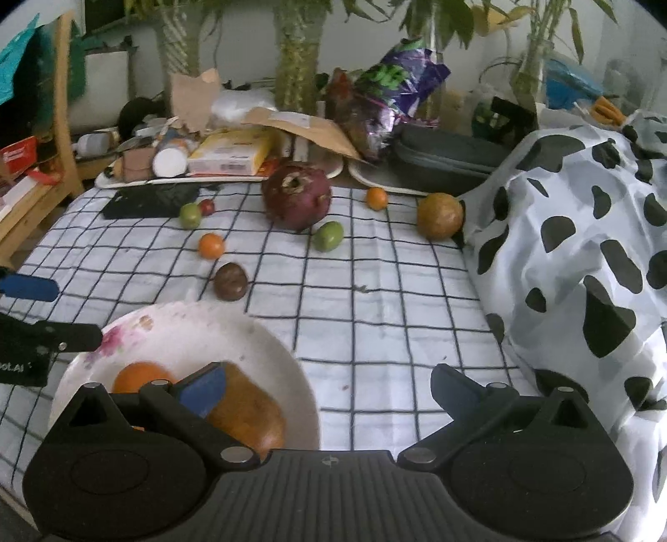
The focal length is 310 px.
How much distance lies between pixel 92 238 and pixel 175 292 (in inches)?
7.41

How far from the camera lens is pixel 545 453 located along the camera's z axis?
0.048 m

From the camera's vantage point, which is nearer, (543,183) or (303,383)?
(303,383)

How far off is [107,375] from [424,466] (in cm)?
24.2

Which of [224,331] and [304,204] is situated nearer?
[224,331]

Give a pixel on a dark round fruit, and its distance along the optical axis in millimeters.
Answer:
[230,282], 265 millimeters

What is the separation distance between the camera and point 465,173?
35.4 cm

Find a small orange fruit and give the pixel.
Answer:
[211, 245]

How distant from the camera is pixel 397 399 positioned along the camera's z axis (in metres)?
0.215

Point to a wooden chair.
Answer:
[63,117]

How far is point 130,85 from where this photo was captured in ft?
2.302

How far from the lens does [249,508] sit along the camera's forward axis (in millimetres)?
41

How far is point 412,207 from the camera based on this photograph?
39.8cm

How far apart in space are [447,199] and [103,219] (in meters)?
0.459

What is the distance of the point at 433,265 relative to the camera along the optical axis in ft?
1.044

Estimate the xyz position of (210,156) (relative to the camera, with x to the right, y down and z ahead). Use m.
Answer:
(-0.177, -0.198, 0.407)

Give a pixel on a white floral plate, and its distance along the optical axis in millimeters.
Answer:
[184,329], 226 millimeters

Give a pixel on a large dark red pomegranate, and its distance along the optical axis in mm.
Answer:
(297, 195), 301 mm

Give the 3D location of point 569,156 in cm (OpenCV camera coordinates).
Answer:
(28.8, -16.2, 26.8)

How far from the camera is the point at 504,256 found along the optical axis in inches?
10.85

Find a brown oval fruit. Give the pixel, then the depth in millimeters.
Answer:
[246,413], 162 millimeters

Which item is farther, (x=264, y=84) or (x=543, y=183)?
(x=264, y=84)
